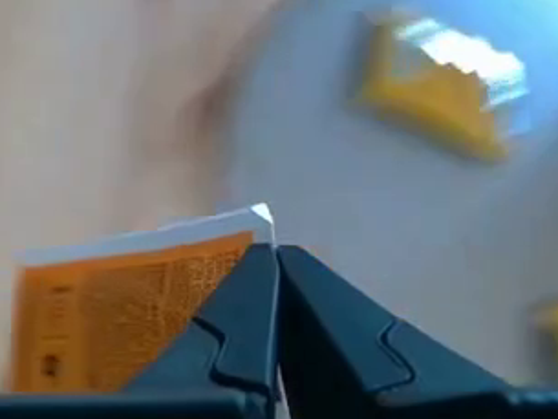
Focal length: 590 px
### Please compare the point at column 355, row 85 and the point at column 203, row 324 and say which is nearer to the camera.
The point at column 203, row 324

### which of the point at column 355, row 24 and the point at column 434, row 346 does the camera see from farther away
The point at column 355, row 24

### Find the depth of the point at column 396, row 147. Don't use digits.
Two hundred forty-six millimetres

### The point at column 456, row 240 nearer to the lens than the point at column 167, row 238? Reply YES or NO.
NO

### how far away is the point at column 355, row 85 from the point at column 355, row 24
Don't use digits.
Thirty-seven millimetres

### Give me the direct distance from the point at column 434, row 346 to the point at column 167, row 238. Don't use digits.
Sixty-six millimetres

